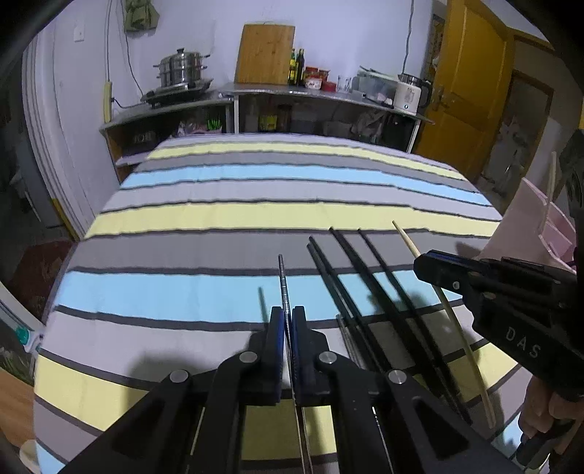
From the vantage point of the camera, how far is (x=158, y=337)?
0.143 meters

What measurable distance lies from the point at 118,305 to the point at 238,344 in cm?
11.6

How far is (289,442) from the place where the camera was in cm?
10.7

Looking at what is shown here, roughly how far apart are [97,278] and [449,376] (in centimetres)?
34.3

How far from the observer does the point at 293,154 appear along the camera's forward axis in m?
0.360

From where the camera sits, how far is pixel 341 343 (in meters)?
0.157

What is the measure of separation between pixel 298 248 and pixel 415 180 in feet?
0.972

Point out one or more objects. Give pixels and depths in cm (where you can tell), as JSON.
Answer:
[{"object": "yellow door", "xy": [471, 84]}, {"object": "striped tablecloth", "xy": [226, 215], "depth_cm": 23.9}, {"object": "pink utensil holder", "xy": [537, 226]}, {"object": "counter", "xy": [321, 95], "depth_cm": 88.6}, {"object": "kettle", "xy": [411, 95], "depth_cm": 83.7}, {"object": "thin metal chopstick", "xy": [283, 281]}]

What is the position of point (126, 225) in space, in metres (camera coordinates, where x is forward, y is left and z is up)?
(0.216, 0.195, 0.035)

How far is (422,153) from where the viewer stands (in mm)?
1207

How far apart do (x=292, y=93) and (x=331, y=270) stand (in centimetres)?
100.7

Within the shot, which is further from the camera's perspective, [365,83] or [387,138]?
[387,138]

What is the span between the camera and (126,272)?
0.176 meters

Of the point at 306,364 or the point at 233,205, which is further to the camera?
the point at 233,205

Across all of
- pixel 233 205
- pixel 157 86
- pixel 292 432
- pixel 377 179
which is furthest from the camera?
pixel 157 86

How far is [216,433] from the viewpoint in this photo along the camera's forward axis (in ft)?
0.141

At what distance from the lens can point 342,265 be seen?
0.678 feet

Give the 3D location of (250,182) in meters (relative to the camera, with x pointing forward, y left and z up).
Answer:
(0.287, 0.052, 0.096)
